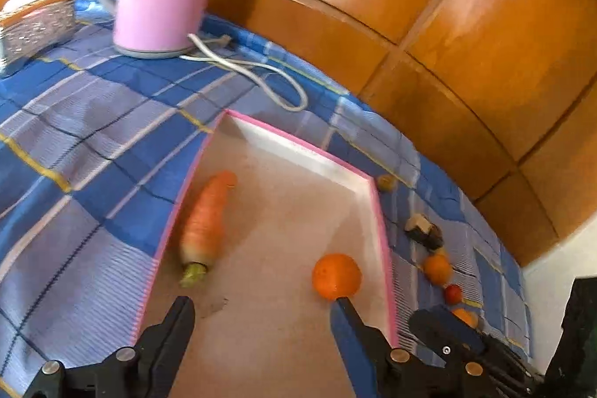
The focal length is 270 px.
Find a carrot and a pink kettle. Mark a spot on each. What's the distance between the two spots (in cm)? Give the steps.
Carrot: pixel (201, 239), depth ~ 16.8 cm
Pink kettle: pixel (164, 12), depth ~ 27.1 cm
Gap in the image plane ~ 32.4 cm
Depth gap = 27.1 - 16.8 = 10.3 cm
Distance = sqrt(gap in the image plane**2 + depth gap**2) = sqrt(32.4**2 + 10.3**2) = 34.0 cm
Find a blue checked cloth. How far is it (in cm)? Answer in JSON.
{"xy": [49, 175], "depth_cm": 17.5}
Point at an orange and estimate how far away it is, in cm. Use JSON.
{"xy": [335, 273], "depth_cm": 19.6}
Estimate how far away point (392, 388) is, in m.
0.061
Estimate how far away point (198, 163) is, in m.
0.203
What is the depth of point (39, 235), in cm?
14.9
